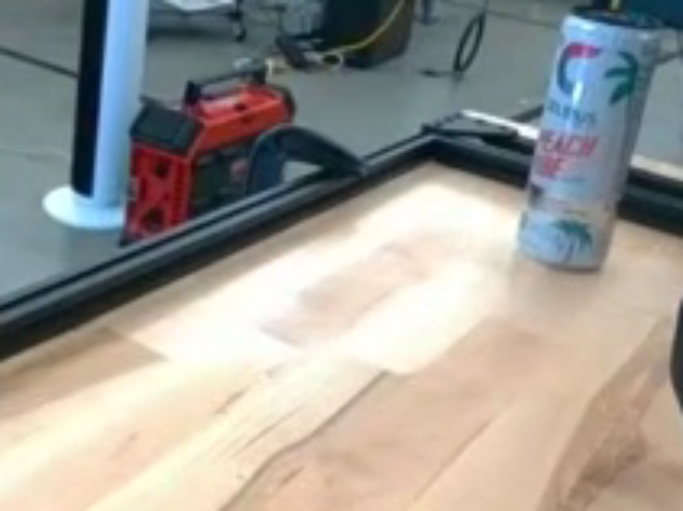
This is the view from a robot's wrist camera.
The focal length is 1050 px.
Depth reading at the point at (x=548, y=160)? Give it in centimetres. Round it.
66 centimetres
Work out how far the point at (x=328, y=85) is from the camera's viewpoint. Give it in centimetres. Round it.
382 centimetres
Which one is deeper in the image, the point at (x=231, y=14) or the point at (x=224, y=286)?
The point at (x=231, y=14)
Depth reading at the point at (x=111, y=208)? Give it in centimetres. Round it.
262 centimetres
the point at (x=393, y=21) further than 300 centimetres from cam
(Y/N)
Y
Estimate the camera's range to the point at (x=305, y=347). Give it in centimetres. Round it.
51 centimetres
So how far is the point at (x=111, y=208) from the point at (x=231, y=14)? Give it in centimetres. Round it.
199 centimetres
